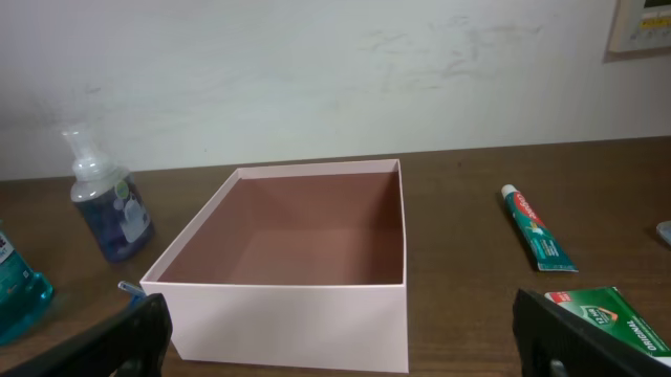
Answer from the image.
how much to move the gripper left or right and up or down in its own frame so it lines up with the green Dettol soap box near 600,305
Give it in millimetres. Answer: right by 201, then down by 115
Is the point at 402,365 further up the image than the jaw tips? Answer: no
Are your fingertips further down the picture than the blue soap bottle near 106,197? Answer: yes
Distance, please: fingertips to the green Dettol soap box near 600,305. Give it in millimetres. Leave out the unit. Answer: 262
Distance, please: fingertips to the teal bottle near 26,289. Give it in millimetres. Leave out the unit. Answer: 416
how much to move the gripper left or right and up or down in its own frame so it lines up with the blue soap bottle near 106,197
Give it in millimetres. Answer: left by 273, then down by 108
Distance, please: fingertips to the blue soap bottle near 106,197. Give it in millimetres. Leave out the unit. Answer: 412
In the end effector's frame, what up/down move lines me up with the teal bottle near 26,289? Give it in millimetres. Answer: down by 172
